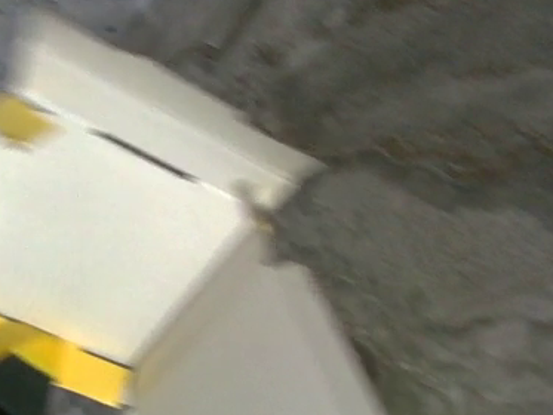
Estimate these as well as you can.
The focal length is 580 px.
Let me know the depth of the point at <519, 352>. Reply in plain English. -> Roughly 10.2 inches.
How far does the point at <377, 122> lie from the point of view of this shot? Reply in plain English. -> It's roughly 13.6 inches from the lens.
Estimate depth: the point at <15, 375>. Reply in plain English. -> Maybe 14.0 inches.
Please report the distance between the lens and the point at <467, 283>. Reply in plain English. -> Its depth is about 11.2 inches.
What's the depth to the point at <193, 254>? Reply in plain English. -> Estimated at 12.4 inches.
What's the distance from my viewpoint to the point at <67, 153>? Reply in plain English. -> The camera is 10.7 inches from the point at <67, 153>.
